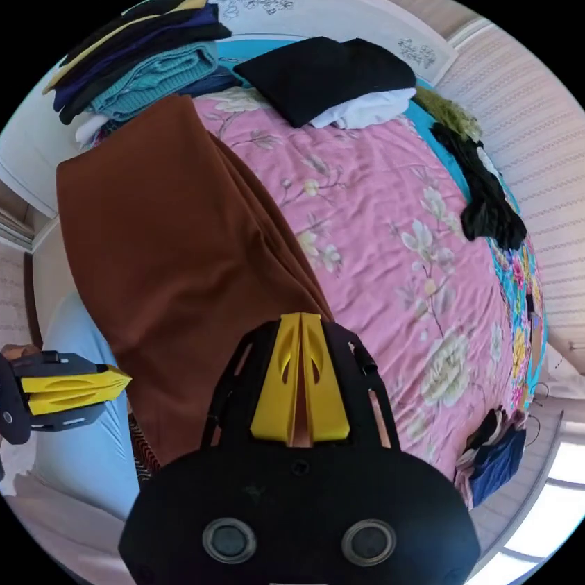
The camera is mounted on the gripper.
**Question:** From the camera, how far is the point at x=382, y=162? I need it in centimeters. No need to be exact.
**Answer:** approx. 40 cm

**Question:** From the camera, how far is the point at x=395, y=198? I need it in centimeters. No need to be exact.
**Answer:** approx. 39 cm

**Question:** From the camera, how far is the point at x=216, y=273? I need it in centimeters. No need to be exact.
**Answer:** approx. 26 cm

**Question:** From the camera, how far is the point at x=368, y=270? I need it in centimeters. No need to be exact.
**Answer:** approx. 34 cm

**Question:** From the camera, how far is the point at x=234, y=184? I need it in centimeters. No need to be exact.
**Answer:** approx. 27 cm

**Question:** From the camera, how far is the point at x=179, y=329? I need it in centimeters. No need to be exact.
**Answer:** approx. 24 cm

